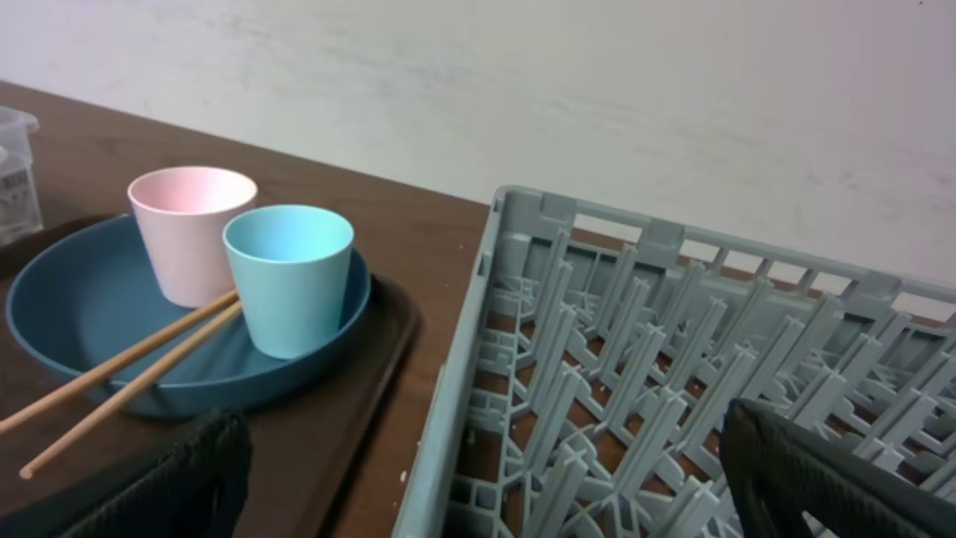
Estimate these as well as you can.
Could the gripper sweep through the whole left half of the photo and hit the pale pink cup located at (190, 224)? yes
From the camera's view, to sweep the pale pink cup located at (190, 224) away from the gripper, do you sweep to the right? no
